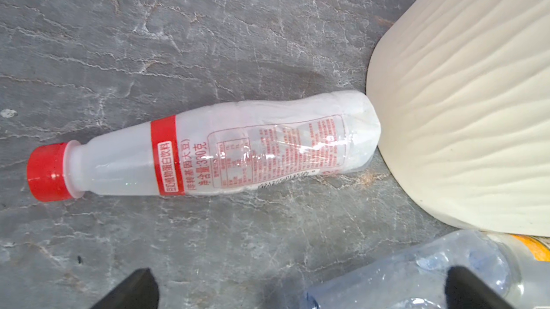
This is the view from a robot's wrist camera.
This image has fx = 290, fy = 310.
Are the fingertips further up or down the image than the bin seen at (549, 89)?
down
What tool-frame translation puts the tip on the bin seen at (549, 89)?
0.124 m to the right / 0.037 m up / 0.069 m forward
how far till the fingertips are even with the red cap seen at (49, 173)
0.066 m
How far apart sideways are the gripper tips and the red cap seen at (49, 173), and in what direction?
0.128 m to the left
